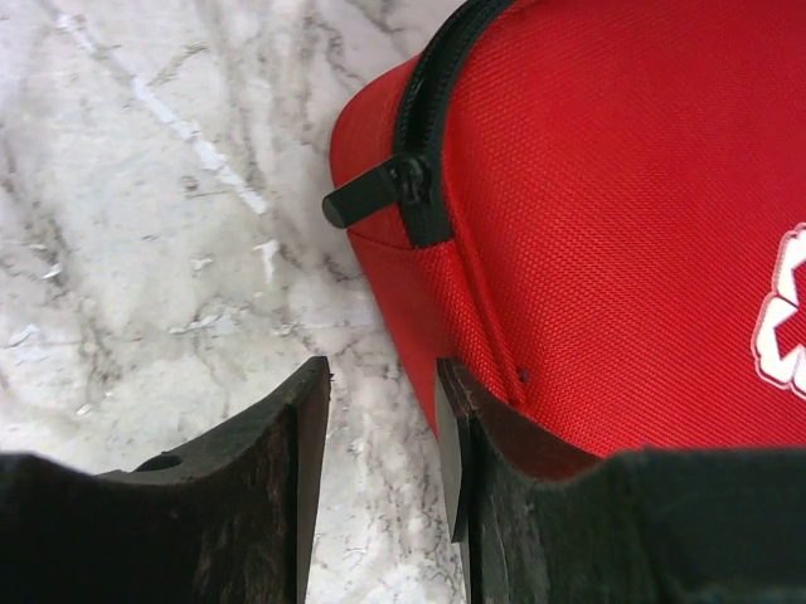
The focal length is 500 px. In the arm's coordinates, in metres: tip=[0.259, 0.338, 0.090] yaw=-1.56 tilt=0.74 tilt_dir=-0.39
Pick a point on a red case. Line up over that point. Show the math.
Red case: at (569, 198)
Where the gripper would land: (330, 312)
Gap right in the image ≈ 0.048 m
Gap up in the image ≈ 0.049 m
Image right, in the arm's axes = (cos(yaw), sin(yaw)) = (cos(-1.56), sin(-1.56)) = (0.011, -1.000)
Image up, in the arm's axes = (-sin(yaw), cos(yaw)) = (1.000, 0.011)
Move = gap right × image right + gap up × image up = 0.048 × (0.011, -1.000) + 0.049 × (1.000, 0.011) = (0.050, -0.047) m
Target = tip + move = (0.259, 0.338) + (0.050, -0.047) = (0.309, 0.291) m
Distance to move = √(0.050² + (-0.047)²) = 0.069 m
Already lined up (within 0.02 m)? 0.069 ≥ 0.02, so no
